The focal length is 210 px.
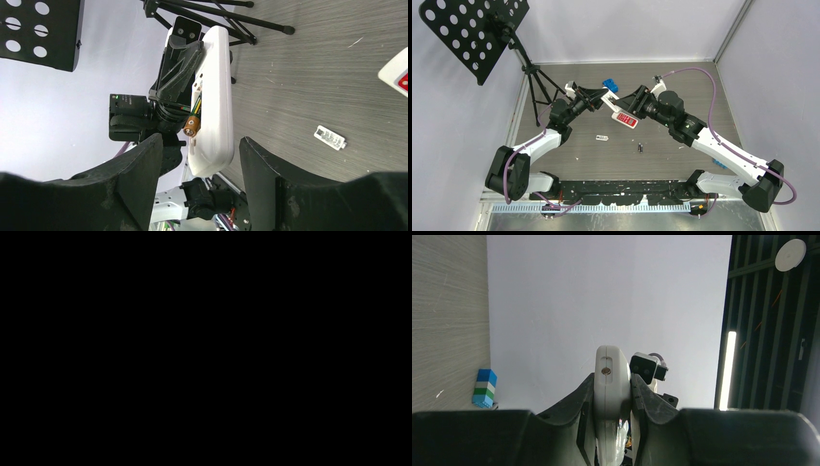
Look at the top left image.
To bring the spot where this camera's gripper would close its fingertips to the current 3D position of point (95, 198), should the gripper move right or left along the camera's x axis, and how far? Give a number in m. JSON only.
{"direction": "left", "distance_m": 0.027}

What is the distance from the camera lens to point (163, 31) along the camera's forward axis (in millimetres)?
686

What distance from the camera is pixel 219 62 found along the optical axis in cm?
16.5

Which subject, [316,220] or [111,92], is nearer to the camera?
[316,220]

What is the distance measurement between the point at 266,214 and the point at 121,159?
0.07m

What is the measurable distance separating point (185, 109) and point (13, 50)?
16.48 inches

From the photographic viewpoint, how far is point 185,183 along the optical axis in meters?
0.53

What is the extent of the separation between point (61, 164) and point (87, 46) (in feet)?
1.22

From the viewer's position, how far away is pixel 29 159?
1.993 ft

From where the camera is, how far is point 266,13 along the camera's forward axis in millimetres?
565

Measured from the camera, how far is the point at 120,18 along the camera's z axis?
62.3 cm

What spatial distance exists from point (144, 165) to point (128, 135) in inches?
9.24

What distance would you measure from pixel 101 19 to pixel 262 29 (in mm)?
464

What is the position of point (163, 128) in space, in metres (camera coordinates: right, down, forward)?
(-0.066, 0.020, 0.327)

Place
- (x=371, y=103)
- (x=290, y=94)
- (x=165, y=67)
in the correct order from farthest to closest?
(x=290, y=94)
(x=371, y=103)
(x=165, y=67)

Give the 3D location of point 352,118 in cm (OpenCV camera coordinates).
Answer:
(24.6, 0.3, 34.3)

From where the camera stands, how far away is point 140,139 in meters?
0.33

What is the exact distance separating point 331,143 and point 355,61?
14.7 centimetres

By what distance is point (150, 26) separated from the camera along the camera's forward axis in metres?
0.67

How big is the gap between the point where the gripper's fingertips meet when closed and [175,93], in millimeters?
88

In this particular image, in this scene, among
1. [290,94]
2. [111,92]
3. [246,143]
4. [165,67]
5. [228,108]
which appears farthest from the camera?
[111,92]

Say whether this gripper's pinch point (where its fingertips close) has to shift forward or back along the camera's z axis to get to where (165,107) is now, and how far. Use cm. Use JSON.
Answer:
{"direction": "forward", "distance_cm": 9.7}

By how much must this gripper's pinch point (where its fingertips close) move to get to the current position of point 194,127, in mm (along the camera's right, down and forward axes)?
(-5, -8, 8)

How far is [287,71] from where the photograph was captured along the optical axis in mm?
476

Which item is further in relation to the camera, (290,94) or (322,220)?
(290,94)

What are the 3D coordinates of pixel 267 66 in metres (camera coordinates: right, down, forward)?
(0.159, -0.126, 0.533)

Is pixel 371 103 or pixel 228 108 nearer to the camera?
pixel 228 108
